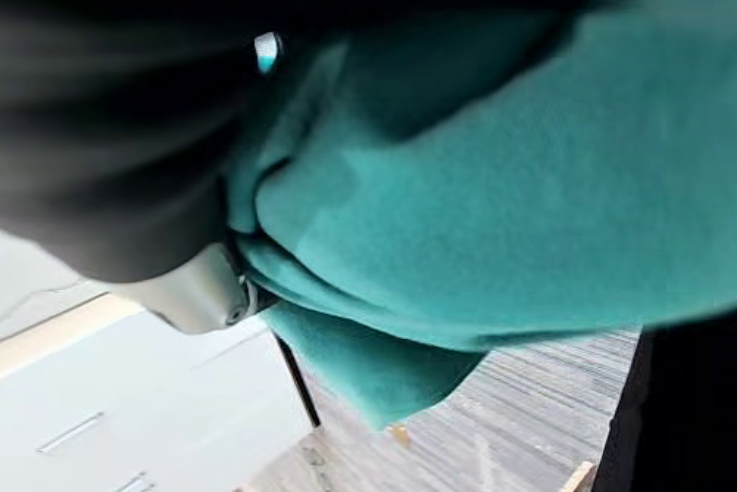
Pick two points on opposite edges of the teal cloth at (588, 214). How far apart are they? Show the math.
Real span: about 6.5 cm
Edge pixels: (522, 12), (625, 325)
Span in pixels = sqrt((625 - 522)^2 + (325 - 12)^2) = 330 px
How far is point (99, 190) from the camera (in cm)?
6.0
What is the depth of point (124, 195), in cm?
6.2
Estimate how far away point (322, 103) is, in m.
0.078
